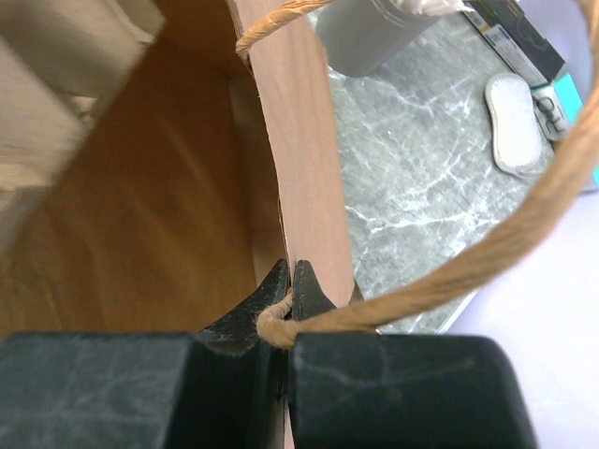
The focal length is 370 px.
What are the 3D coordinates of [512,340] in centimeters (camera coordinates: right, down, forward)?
(28.3, 16.2, 50.1)

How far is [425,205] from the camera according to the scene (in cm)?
53.6

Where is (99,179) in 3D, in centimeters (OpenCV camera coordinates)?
(-13.4, -2.8, 23.7)

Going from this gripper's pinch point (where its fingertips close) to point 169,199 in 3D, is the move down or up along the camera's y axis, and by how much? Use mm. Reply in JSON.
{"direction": "up", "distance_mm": 36}

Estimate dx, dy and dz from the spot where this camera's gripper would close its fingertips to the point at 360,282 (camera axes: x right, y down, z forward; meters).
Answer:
(0.080, 0.063, 0.356)

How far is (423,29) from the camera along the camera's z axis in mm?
379

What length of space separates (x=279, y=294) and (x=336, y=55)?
428 mm

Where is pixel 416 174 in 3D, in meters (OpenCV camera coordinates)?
(0.158, -0.069, 0.531)

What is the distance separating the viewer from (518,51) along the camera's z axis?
548 mm

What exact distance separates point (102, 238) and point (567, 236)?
2.095 ft

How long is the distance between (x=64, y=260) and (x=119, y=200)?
5.7cm

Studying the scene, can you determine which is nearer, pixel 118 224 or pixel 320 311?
pixel 320 311

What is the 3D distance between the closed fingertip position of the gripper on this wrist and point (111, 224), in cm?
15.7

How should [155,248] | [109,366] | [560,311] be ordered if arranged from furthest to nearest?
[560,311] > [155,248] > [109,366]

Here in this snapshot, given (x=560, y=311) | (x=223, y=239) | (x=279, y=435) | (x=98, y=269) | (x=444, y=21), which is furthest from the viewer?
(x=444, y=21)

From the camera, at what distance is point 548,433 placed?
388 mm

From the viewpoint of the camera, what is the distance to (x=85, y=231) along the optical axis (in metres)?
0.23

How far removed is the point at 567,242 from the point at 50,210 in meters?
0.66

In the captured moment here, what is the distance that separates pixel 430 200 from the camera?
0.54m

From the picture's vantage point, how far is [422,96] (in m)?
0.53

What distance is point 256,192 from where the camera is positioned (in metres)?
0.37

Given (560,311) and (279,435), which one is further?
(560,311)

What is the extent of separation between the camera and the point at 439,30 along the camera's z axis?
21.42 inches

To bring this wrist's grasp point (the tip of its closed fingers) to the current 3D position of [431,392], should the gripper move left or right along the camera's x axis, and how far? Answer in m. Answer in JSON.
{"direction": "right", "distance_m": 0.016}

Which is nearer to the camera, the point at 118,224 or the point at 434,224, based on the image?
the point at 118,224

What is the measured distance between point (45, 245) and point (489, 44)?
2.089 feet

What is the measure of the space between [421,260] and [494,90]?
0.29 meters
